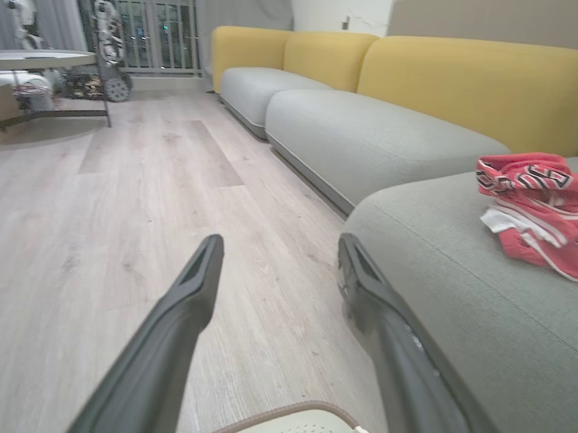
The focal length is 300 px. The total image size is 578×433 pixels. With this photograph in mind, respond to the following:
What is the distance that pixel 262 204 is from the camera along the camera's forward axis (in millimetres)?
1245

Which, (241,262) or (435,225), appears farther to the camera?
(241,262)

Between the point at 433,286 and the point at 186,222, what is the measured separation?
2.862 ft

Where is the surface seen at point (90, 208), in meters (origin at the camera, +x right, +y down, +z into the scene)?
(-0.762, -0.029, 1.118)

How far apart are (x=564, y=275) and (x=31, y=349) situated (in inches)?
39.37

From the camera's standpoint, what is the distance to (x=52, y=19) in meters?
2.603

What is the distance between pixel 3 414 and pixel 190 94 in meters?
3.188

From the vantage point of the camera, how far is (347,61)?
190.0 centimetres

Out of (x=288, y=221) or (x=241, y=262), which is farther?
(x=288, y=221)

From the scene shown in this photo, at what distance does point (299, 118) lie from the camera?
54.96 inches

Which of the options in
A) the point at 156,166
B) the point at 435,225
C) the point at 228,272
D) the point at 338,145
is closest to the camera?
the point at 435,225

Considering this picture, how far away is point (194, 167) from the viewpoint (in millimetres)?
1528

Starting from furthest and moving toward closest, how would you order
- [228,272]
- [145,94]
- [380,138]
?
1. [145,94]
2. [380,138]
3. [228,272]

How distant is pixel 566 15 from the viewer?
1.069 m

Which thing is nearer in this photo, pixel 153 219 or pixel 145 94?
pixel 153 219

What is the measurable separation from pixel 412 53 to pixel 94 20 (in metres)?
2.793

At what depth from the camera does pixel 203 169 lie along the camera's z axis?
150.9 cm

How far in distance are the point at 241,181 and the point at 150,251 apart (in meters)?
0.601

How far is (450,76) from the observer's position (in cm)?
128.4

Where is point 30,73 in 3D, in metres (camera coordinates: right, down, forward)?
(-2.174, -1.205, 2.345)

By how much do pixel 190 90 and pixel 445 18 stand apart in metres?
2.712

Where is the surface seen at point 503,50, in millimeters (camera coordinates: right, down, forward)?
(841, -650, 1103)

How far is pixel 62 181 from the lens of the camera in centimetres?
128.6
